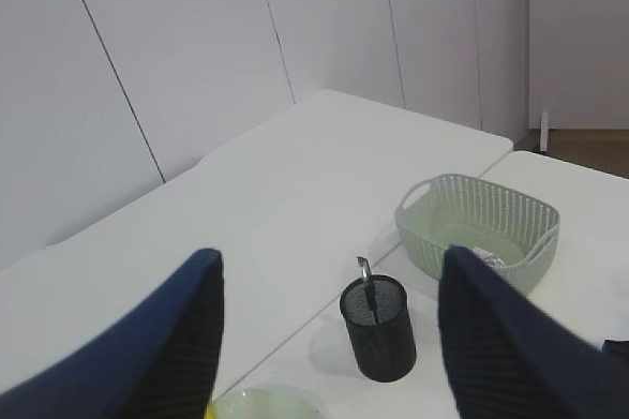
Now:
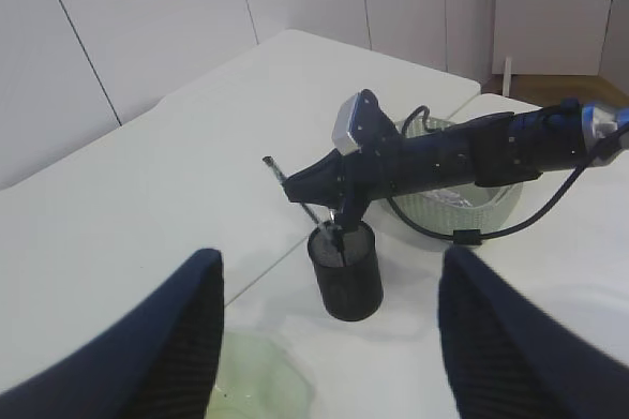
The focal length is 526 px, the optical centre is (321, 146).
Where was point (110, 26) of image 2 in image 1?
[158, 91]
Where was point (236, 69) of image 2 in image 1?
[273, 128]
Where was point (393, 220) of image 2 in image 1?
[427, 278]
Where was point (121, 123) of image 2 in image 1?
[164, 180]
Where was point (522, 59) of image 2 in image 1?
[560, 112]
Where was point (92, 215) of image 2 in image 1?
[135, 271]
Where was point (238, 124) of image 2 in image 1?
[274, 182]
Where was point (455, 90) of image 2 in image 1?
[487, 148]
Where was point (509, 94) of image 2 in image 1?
[547, 150]
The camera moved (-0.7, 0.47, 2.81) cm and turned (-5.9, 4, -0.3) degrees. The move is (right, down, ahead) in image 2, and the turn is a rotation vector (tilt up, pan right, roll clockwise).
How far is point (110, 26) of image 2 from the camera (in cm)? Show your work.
In image 1: (158, 91)
Lens distortion: small
Corrected for the turn = (158, 91) rotated by (5.9, -4, 0.3) degrees = (114, 32)
Disparity in y = 32 − 26 = 6 px, too small to triangulate
Depth by eye ≈ 106.9 cm
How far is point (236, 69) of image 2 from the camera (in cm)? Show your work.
In image 1: (273, 128)
Lens distortion: small
Corrected for the turn = (273, 128) rotated by (5.9, -4, 0.3) degrees = (235, 73)
Disparity in y = 73 − 69 = 4 px, too small to triangulate
Depth by eye ≈ 126.8 cm
